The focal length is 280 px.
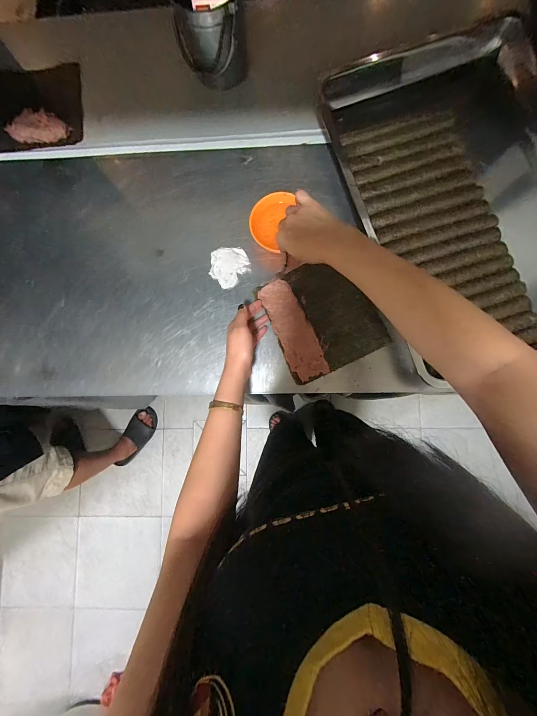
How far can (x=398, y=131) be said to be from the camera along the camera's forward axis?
1.705ft

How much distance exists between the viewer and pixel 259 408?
1304 millimetres

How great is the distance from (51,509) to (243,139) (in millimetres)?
1579

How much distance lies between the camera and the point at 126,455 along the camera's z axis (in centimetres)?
126.4

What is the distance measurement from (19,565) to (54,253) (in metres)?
1.541

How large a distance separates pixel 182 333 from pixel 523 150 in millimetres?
749

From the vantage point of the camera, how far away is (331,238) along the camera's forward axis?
337mm

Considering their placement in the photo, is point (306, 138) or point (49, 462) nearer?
point (306, 138)

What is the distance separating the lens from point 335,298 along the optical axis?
0.515 m

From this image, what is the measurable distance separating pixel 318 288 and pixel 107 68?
0.643m

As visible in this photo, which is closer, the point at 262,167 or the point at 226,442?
the point at 226,442

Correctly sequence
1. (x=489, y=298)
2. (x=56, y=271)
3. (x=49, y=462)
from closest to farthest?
(x=489, y=298) → (x=56, y=271) → (x=49, y=462)

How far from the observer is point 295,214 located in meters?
0.377

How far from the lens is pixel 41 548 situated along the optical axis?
125.9 cm

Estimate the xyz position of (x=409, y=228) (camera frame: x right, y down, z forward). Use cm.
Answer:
(25.2, -23.1, 49.7)

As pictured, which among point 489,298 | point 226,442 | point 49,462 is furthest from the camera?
point 49,462

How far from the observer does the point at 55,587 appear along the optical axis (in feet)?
4.178

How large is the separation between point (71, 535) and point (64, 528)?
0.046m

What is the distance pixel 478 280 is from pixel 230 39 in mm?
612

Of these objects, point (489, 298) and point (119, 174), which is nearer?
point (489, 298)

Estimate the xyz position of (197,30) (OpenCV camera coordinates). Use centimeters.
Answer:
(-12.7, -58.7, 49.9)

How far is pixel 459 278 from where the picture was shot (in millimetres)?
480

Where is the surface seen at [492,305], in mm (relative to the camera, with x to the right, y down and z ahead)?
(385, -91, 479)
